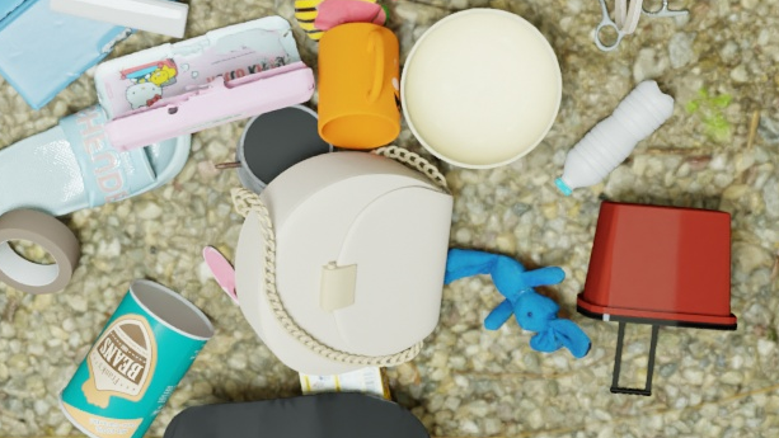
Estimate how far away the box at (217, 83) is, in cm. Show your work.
Edges: (102, 109), (299, 55)
Actual size ≈ 19.5 cm
Apparent size = √((299 − 102)² + (109 − 55)²) = 204 px
Focal length ≈ 1170 px
Depth = focal length × actual size ÷ apparent size = 1170 × 19.5 ÷ 204 = 111.8 cm
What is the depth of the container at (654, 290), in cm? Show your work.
Edges: (646, 204), (646, 395)
Actual size ≈ 18.9 cm
Apparent size = 395 − 204 = 191 px
Depth = focal length × actual size ÷ apparent size = 1170 × 18.9 ÷ 191 = 115.8 cm
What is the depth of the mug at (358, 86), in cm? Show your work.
Edges: (359, 22), (358, 149)
Actual size ≈ 12.0 cm
Apparent size = √((359 − 358)² + (149 − 22)²) = 127 px
Depth = focal length × actual size ÷ apparent size = 1170 × 12.0 ÷ 127 = 110.6 cm
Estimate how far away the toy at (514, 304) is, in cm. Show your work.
Edges: (448, 251), (586, 354)
Actual size ≈ 17.4 cm
Apparent size = √((586 − 448)² + (354 − 251)²) = 172 px
Depth = focal length × actual size ÷ apparent size = 1170 × 17.4 ÷ 172 = 118.4 cm
